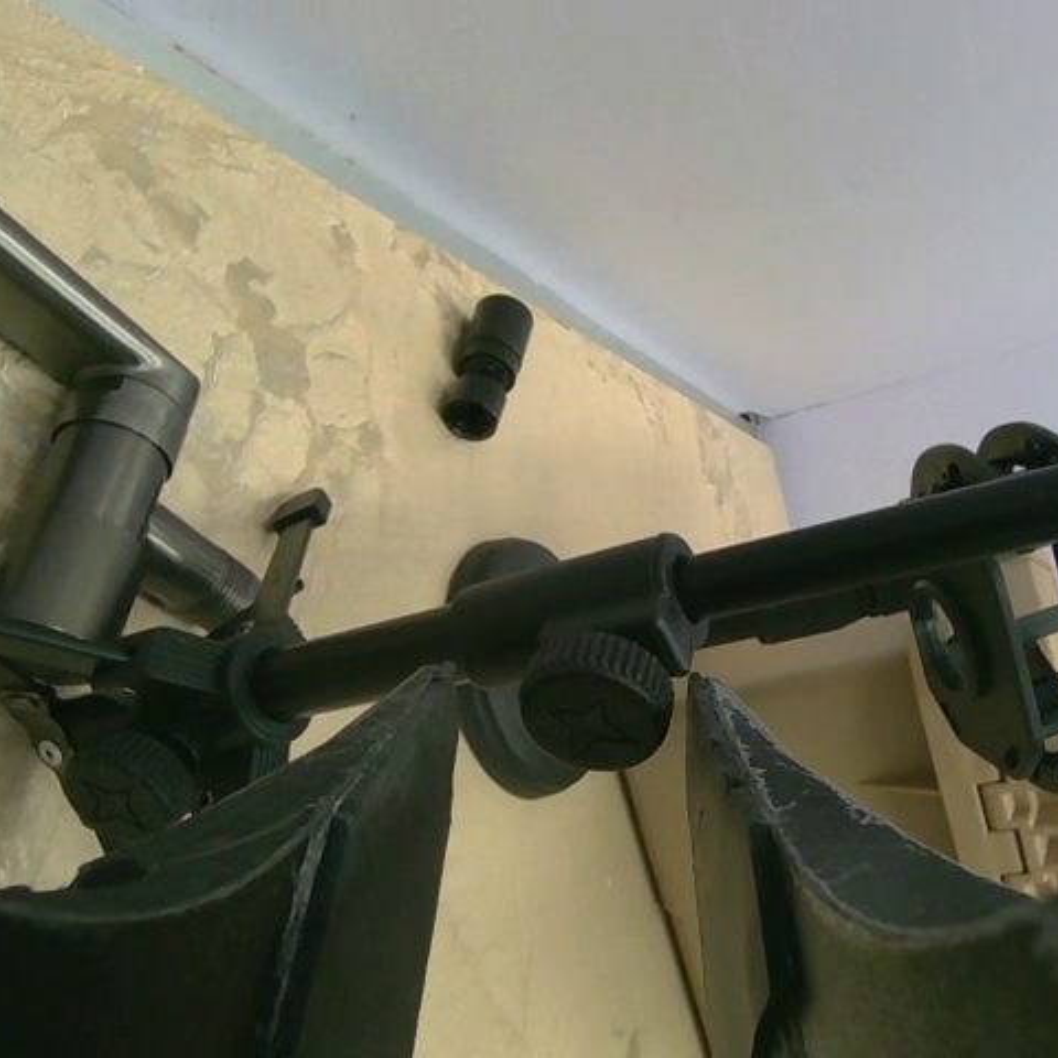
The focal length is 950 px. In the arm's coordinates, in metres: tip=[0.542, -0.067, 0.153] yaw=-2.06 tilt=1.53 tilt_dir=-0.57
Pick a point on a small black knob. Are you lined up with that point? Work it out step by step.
Small black knob: pixel (598, 684)
Going straight down, the gripper lands at: (18, 836)
Offset right in the image: about -0.012 m (as if seen from straight overhead; perspective puts the point's pixel right of the landing spot)
Offset up in the image: about -0.007 m (as if seen from straight overhead; perspective puts the point's pixel above the landing spot)
Image right, in the arm's axes = (cos(yaw), sin(yaw)) = (cos(-2.06), sin(-2.06)) = (-0.470, -0.883)
Image up, in the arm's axes = (-sin(yaw), cos(yaw)) = (0.883, -0.470)
Move = offset right * image right + offset up * image up = -0.012 * (-0.470, -0.883) + (-0.007) * (0.883, -0.470) = (-0.001, 0.014) m
Goal = tip + move = (0.542, -0.067) + (-0.001, 0.014) = (0.541, -0.053) m
Distance to move = sqrt((-0.001)^2 + 0.014^2) = 0.014 m
Lined up (within 0.02 m)? 0.014 < 0.02, so yes
